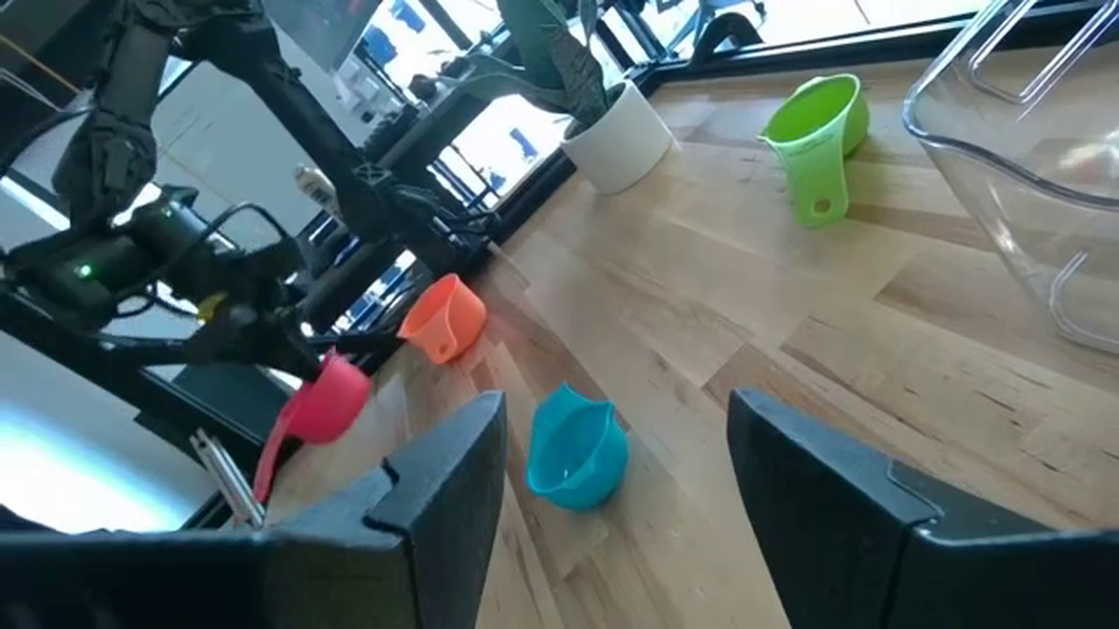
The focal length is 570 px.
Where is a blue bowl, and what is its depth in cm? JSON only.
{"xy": [562, 456], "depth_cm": 33.6}
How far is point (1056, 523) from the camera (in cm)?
17.6
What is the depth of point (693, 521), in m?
0.27
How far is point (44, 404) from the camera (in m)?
2.71
